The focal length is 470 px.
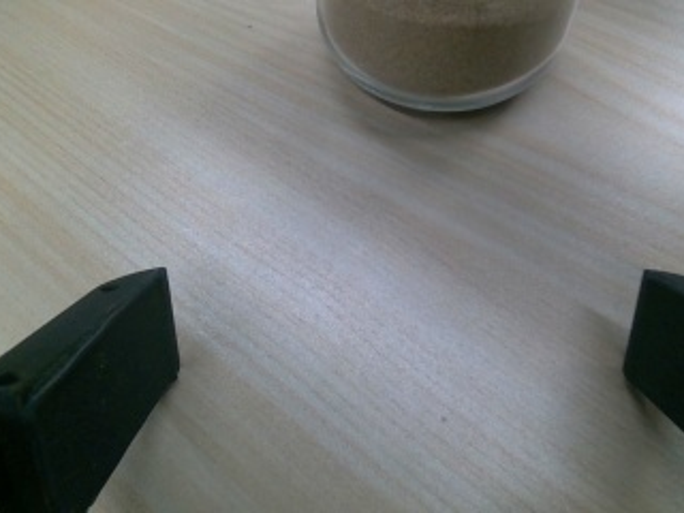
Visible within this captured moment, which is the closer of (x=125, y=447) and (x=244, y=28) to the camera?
(x=125, y=447)

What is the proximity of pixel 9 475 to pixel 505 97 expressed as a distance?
0.553 ft

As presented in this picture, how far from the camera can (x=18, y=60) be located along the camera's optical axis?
0.667 ft

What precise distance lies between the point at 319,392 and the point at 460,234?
2.65 inches

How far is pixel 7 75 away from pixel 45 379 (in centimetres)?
19.0

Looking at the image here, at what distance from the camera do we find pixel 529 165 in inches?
6.39

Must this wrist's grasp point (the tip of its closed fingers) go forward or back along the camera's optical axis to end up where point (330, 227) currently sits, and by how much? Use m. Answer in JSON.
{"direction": "forward", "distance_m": 0.043}

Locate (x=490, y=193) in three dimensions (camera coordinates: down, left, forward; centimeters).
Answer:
(-2.2, -5.1, 15.8)

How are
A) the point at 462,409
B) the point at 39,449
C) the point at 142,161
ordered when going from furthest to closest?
the point at 142,161 > the point at 462,409 > the point at 39,449

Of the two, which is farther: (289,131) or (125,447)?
(289,131)

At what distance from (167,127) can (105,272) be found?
0.062 m

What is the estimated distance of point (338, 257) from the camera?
150 millimetres

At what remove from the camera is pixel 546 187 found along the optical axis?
0.158 metres

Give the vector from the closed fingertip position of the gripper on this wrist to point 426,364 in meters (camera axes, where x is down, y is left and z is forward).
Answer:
(0.024, -0.011, 0.020)

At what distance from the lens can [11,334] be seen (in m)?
0.144

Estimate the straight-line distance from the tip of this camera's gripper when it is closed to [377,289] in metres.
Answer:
0.032

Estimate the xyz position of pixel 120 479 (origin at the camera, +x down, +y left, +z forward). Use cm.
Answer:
(4.7, 4.6, 9.9)

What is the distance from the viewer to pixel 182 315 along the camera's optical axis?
14.5 centimetres

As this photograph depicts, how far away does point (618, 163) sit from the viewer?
16.1 cm

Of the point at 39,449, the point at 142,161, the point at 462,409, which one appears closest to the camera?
the point at 39,449

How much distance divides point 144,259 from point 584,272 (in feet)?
0.463

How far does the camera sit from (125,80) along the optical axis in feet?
0.636

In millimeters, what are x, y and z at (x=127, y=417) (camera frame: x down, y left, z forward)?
(29, 39, 86)

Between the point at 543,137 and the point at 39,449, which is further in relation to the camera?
the point at 543,137

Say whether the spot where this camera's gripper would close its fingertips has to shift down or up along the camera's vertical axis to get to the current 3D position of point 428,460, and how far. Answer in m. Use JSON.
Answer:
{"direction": "down", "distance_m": 0.047}

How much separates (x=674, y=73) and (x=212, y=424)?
214 millimetres

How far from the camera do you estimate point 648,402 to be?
4.84 inches
